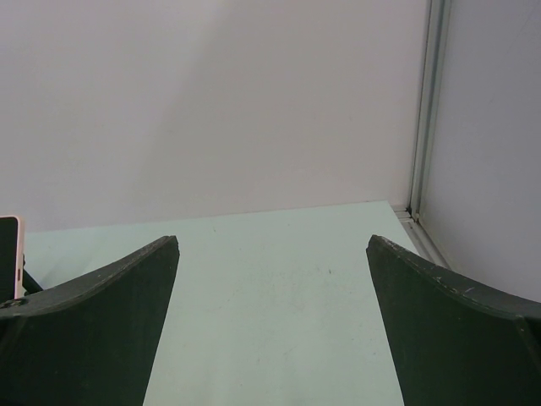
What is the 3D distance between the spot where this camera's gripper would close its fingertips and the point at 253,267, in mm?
498

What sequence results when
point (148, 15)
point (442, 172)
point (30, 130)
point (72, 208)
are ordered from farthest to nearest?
point (72, 208), point (30, 130), point (442, 172), point (148, 15)

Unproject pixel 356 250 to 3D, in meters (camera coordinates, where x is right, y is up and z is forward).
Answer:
(0.160, -0.088, 0.646)

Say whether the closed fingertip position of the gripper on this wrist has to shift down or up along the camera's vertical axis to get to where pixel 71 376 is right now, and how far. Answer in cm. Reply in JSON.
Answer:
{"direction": "down", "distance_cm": 2.2}

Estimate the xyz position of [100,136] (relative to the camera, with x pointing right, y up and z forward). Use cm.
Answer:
(-38.0, 15.1, 71.6)

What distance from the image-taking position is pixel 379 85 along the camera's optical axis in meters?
0.66

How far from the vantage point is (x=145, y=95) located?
0.67 metres

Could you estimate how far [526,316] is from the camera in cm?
5.9

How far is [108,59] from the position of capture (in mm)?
637

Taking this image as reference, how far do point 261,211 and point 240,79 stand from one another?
307 mm

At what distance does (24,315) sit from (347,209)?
74.8 centimetres

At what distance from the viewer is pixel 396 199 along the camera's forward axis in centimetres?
78.9

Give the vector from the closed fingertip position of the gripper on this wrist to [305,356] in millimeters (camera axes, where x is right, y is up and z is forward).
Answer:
(45, -194, 312)

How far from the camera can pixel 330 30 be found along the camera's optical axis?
2.003 ft

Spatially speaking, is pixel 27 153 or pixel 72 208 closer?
pixel 27 153

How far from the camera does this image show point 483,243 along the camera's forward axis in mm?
528

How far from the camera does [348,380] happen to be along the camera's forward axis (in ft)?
1.40

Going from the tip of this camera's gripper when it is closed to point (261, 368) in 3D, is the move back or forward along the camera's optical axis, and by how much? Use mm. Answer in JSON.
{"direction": "forward", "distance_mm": 303}

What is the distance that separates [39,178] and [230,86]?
0.51 meters

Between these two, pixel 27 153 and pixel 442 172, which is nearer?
pixel 442 172

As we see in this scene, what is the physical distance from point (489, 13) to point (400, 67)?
0.18 metres

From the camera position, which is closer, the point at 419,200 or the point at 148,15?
the point at 148,15

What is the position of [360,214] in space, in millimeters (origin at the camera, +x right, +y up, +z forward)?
(196, -20, 754)

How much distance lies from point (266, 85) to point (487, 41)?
14.76 inches

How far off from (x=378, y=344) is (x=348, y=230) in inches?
11.11

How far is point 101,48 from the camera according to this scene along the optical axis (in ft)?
2.06

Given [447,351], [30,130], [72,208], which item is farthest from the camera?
[72,208]
